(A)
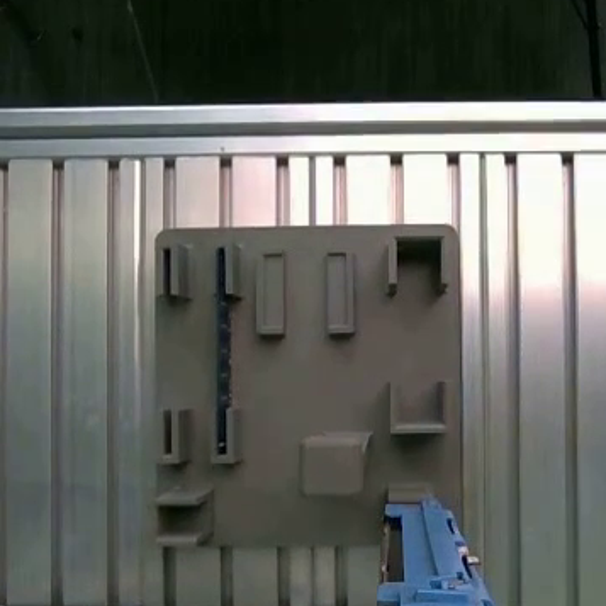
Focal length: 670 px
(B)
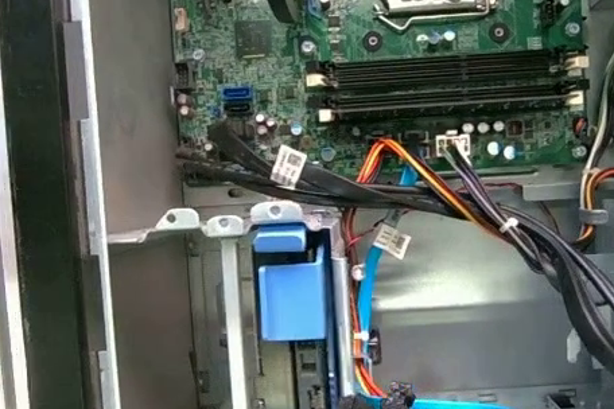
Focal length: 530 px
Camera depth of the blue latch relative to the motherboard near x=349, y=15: closer.
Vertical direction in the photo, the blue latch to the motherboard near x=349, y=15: up.
